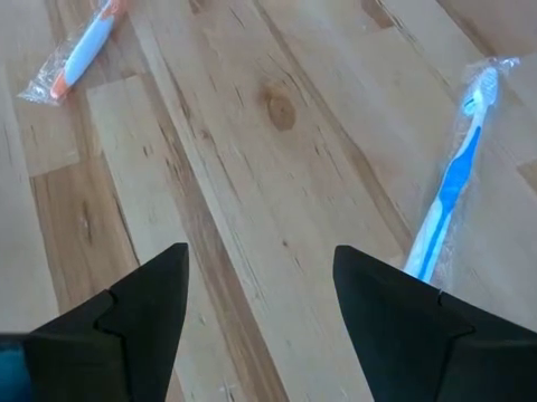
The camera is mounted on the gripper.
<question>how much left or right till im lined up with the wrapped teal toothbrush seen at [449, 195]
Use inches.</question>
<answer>4.3 right</answer>
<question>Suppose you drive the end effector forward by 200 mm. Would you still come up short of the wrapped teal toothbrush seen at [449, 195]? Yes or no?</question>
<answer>no</answer>
